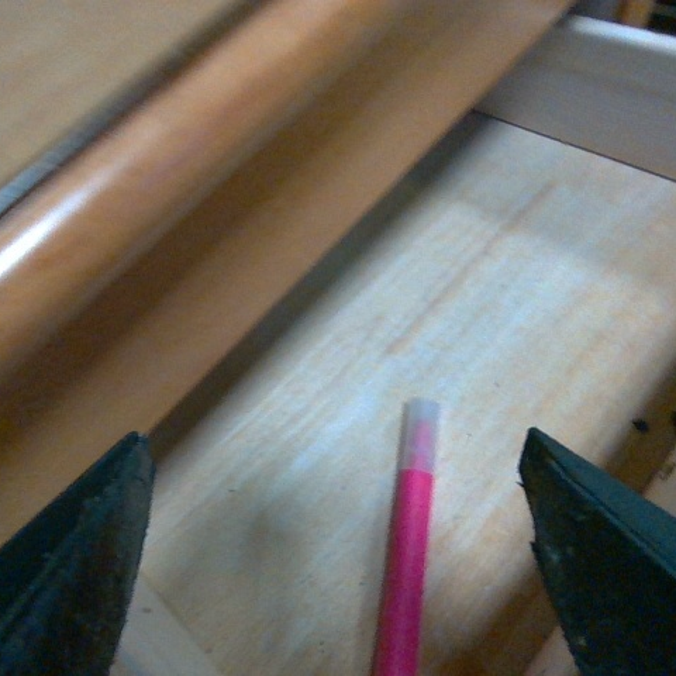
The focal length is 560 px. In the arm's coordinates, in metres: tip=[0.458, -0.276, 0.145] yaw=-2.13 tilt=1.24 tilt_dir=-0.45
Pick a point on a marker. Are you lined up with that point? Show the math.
Marker: at (407, 556)
Going straight down, the gripper lands at: (407, 649)
Offset right in the picture ≈ 0.006 m
Offset up in the picture ≈ 0.034 m
Picture right, in the arm's axes = (cos(yaw), sin(yaw)) = (cos(-2.13), sin(-2.13)) = (-0.531, -0.848)
Picture up, in the arm's axes = (-sin(yaw), cos(yaw)) = (0.848, -0.531)
Move = offset right × picture right + offset up × picture up = 0.006 × (-0.531, -0.848) + 0.034 × (0.848, -0.531) = (0.026, -0.023) m
Goal = tip + move = (0.458, -0.276) + (0.026, -0.023) = (0.484, -0.299) m
Distance to move = √(0.026² + (-0.023)²) = 0.035 m
Lined up (within 0.02 m)? 0.035 ≥ 0.02, so no
